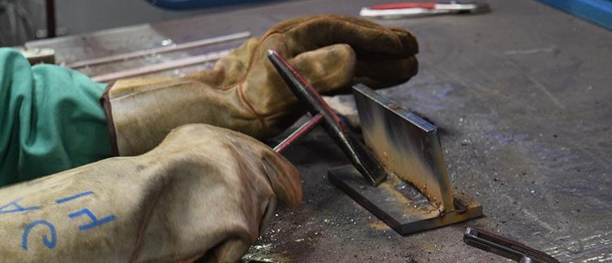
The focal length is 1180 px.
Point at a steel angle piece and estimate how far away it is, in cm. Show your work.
Position in the image: (404, 169)
Edges: (354, 87), (440, 225)
Size in the image = √((440 - 354)² + (225 - 87)²) = 163 px
Physical size ≈ 14.5 cm
Depth = focal length · physical size / size in the image = 1180 · 14.5 / 163 = 105.0 cm
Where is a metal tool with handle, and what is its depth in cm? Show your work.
Position in the image: (330, 122)
Edges: (269, 50), (382, 181)
Size in the image = √((382 - 269)² + (181 - 50)²) = 173 px
Physical size ≈ 16.3 cm
Depth = focal length · physical size / size in the image = 1180 · 16.3 / 173 = 111.2 cm
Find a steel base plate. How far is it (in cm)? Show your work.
Position in the image: (401, 202)
Edges: (329, 179), (480, 216)
Size in the image = √((480 - 329)² + (216 - 179)²) = 155 px
Physical size ≈ 13.8 cm
Depth = focal length · physical size / size in the image = 1180 · 13.8 / 155 = 105.1 cm
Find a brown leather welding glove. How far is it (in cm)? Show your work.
Position in the image: (259, 81)
Edges: (109, 125), (413, 36)
Size in the image = √((413 - 109)² + (125 - 36)²) = 317 px
Physical size ≈ 31.1 cm
Depth = focal length · physical size / size in the image = 1180 · 31.1 / 317 = 115.8 cm
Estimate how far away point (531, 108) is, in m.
1.24
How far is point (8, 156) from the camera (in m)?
1.07
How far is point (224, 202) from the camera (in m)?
0.92
